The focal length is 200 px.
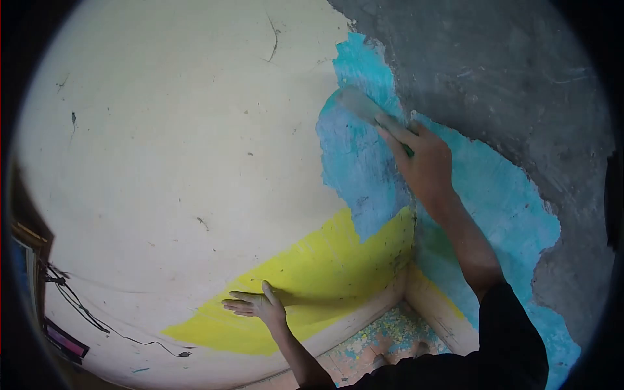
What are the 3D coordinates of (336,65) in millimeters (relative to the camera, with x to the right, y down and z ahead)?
(31, -202, 247)

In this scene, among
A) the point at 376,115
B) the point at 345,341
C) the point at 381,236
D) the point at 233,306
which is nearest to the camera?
the point at 376,115

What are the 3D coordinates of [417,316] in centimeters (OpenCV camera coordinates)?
(81.6, 92.2, 126.2)

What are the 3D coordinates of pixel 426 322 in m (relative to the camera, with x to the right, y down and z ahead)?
(0.847, 0.922, 1.143)

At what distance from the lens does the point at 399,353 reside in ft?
3.524

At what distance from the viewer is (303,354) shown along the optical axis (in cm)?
40.1

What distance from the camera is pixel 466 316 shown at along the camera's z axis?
563mm

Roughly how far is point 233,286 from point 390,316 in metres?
1.373

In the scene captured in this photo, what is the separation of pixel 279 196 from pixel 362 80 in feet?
0.788

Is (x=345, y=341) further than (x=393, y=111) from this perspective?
Yes

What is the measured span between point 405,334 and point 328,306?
100.4cm

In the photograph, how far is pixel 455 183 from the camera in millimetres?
361

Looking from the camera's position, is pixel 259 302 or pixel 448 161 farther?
pixel 259 302

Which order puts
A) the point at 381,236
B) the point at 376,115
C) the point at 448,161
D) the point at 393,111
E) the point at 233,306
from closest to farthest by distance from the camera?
the point at 448,161 < the point at 376,115 < the point at 393,111 < the point at 233,306 < the point at 381,236

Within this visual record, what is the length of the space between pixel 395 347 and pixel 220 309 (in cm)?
137.1

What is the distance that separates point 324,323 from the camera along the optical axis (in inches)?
30.70

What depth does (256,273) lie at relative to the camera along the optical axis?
1.344 feet

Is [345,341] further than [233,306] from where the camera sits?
Yes

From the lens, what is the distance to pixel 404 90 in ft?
1.037

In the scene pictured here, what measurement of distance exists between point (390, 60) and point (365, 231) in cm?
40.7

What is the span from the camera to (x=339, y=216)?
432mm

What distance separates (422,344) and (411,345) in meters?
0.093

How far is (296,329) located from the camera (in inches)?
26.87
